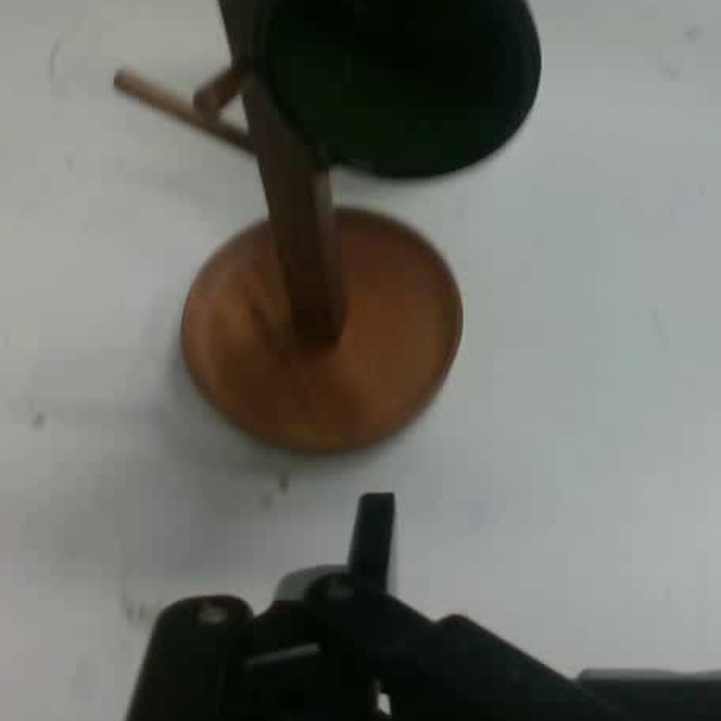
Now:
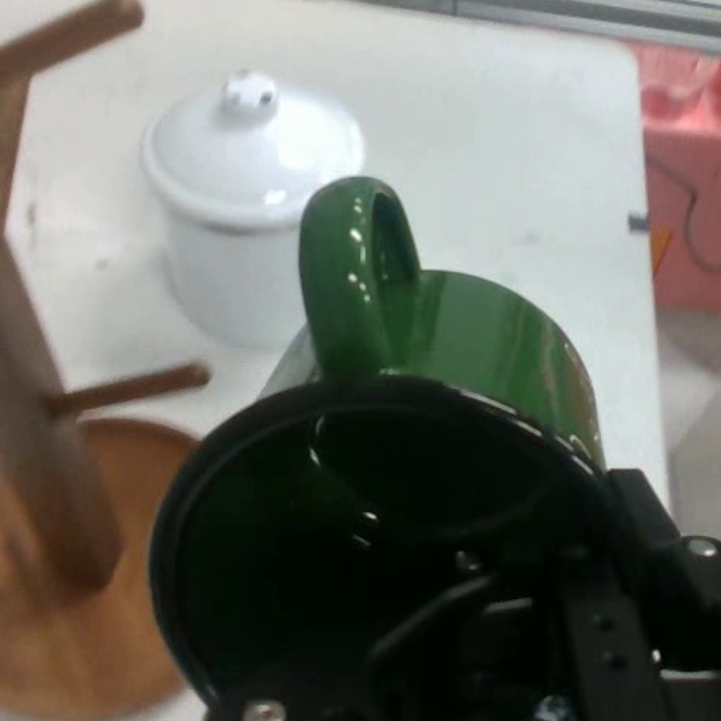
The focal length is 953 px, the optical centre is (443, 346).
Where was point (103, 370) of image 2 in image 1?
hidden
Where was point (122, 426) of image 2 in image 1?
[334, 216]
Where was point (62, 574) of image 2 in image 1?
[301, 334]
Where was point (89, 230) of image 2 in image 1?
hidden
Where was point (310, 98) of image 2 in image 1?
out of view
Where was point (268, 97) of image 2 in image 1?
out of view
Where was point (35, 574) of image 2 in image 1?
[277, 336]
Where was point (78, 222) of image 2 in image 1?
hidden
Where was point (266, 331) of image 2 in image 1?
hidden
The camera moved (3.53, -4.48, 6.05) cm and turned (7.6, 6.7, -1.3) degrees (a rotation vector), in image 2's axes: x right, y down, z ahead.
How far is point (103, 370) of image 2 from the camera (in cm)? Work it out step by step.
In image 1: hidden, so can't triangulate
Depth by eye: about 52.5 cm
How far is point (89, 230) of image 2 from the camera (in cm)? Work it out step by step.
In image 1: hidden, so can't triangulate
Depth by eye: about 58.8 cm
